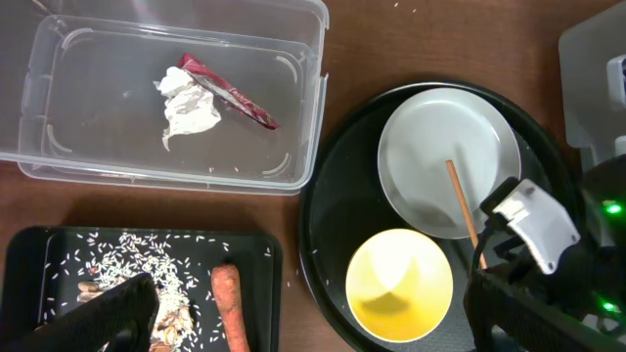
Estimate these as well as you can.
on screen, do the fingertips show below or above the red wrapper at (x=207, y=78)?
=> below
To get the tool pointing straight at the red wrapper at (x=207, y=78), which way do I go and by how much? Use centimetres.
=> 11.7 cm left, 1.5 cm up
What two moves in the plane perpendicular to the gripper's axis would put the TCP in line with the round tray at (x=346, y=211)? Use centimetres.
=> 4.1 cm right, 13.8 cm down
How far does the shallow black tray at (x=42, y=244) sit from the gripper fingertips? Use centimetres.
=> 38.1 cm
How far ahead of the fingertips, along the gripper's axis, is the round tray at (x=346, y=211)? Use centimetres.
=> 26.0 cm
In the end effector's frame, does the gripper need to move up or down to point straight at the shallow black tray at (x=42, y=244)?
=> down
